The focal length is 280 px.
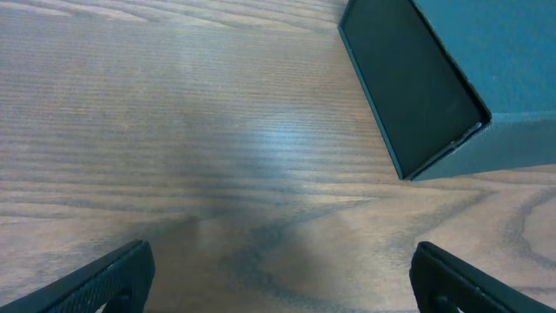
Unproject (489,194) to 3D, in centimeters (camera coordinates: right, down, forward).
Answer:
(17.4, 3.1, 23.2)

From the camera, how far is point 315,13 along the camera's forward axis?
0.307 meters

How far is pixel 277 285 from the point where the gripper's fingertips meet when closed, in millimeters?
87

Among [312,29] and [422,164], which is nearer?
[422,164]

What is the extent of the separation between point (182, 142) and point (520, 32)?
252mm

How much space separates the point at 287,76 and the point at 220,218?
14.0cm

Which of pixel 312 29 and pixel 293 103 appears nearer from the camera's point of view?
pixel 293 103

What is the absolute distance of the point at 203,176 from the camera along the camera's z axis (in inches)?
7.67

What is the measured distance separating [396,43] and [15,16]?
12.20 inches

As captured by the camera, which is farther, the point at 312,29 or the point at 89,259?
the point at 312,29

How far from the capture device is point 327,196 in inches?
8.06

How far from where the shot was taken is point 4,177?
0.563 feet

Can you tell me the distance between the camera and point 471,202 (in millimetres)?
225

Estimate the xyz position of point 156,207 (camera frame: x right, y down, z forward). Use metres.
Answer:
(-0.079, 0.032, 0.180)

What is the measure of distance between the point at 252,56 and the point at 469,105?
0.583ft

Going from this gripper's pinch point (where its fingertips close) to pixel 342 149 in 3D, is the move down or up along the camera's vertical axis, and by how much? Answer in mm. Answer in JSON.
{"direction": "up", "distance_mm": 39}

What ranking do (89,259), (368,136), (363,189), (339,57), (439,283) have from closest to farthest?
1. (439,283)
2. (89,259)
3. (363,189)
4. (368,136)
5. (339,57)

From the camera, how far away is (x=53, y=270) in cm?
15.4

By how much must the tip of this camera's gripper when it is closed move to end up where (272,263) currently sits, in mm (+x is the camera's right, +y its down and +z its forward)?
(-4, 33, 81)

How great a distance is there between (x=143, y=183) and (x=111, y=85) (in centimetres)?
8.9

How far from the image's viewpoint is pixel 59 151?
0.185 metres

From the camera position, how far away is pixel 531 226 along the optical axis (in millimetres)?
224

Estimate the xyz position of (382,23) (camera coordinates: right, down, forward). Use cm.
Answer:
(8.3, -10.7, 22.7)

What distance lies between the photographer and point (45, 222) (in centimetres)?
16.4

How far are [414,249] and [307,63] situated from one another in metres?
0.181

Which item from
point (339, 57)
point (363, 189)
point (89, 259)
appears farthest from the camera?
point (339, 57)

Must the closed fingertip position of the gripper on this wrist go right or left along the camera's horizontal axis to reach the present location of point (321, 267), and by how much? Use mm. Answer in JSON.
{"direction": "right", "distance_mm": 28}
